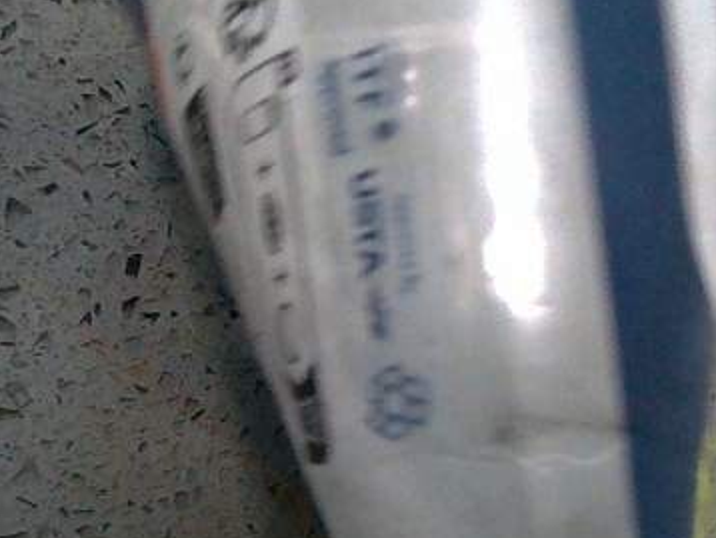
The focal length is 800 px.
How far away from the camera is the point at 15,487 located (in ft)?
0.319

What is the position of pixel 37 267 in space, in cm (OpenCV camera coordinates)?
(-3.9, 0.0, 10.2)

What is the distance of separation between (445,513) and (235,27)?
4.0 centimetres

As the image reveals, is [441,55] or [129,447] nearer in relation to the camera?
[441,55]

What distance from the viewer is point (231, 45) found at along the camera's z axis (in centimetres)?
6.4

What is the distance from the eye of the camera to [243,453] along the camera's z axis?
118 millimetres

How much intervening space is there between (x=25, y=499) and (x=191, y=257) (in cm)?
3.8

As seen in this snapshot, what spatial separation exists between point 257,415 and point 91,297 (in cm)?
3.0

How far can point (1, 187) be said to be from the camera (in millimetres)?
101

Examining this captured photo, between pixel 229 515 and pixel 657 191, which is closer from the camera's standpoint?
pixel 657 191

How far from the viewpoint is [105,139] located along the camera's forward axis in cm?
11.0

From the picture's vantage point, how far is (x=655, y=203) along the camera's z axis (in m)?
0.054

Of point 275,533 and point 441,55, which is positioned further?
point 275,533

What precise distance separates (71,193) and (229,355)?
0.031m

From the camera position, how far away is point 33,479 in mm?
99

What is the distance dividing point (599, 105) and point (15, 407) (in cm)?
7.8

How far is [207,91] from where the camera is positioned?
0.219 ft

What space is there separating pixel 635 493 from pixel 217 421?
0.074m

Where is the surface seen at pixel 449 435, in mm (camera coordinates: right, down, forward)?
(6, 11, 53)

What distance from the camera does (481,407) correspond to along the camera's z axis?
0.172 feet

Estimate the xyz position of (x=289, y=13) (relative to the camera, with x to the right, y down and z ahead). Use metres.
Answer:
(-0.005, -0.018, 0.060)
